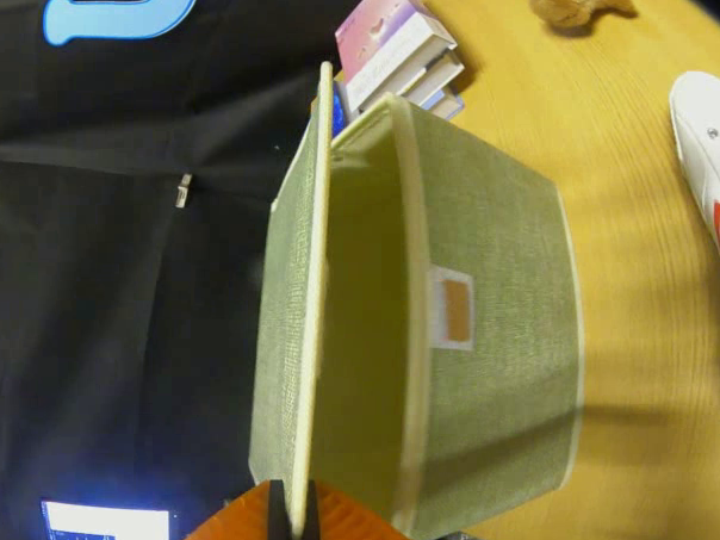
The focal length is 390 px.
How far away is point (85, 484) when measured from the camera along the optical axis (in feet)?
2.183

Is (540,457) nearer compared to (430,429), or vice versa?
(430,429)

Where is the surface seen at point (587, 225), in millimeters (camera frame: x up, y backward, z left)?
(48, -281, -186)

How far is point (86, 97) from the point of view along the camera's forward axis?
0.670m

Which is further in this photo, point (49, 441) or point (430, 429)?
point (49, 441)

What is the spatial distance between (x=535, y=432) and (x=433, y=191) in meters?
0.179

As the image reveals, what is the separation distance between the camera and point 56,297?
774 millimetres

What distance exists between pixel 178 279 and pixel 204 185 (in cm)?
32.2

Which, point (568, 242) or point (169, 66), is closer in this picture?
point (568, 242)

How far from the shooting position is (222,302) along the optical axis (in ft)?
3.259

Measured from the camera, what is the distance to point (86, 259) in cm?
83.9

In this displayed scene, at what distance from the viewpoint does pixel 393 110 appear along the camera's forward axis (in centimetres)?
21.7

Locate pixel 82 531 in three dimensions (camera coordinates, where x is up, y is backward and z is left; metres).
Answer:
(-0.695, -0.543, 0.640)

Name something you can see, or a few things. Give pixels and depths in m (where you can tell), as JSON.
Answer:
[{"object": "pale wooden table", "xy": [633, 453]}, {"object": "sage-green fabric storage box", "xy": [489, 357], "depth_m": 0.199}]

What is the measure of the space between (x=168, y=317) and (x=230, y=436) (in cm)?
40.3

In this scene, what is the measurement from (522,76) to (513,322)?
0.315 m

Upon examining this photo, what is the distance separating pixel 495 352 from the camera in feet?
0.666

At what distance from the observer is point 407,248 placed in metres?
0.190
